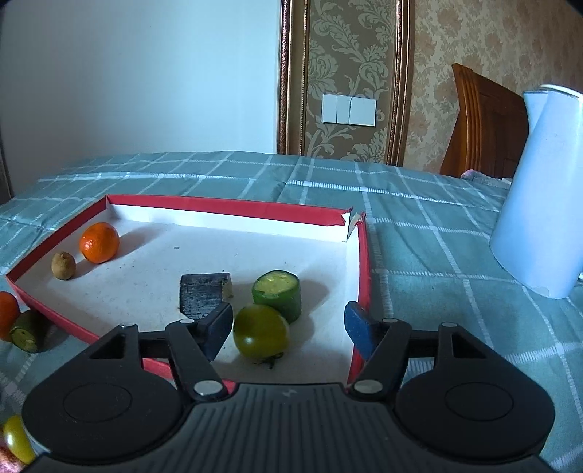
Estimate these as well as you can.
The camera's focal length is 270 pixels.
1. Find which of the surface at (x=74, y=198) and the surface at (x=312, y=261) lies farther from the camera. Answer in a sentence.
Of the two, the surface at (x=74, y=198) and the surface at (x=312, y=261), the farther is the surface at (x=74, y=198).
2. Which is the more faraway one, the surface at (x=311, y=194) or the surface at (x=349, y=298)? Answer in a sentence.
Depth comparison of the surface at (x=311, y=194) and the surface at (x=349, y=298): the farther is the surface at (x=311, y=194).
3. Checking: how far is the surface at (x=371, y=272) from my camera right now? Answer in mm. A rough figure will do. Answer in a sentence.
The image puts the surface at (x=371, y=272) at a depth of 241 mm.
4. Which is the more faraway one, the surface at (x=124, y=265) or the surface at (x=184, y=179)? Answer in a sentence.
Between the surface at (x=124, y=265) and the surface at (x=184, y=179), the greater distance from the camera belongs to the surface at (x=184, y=179).
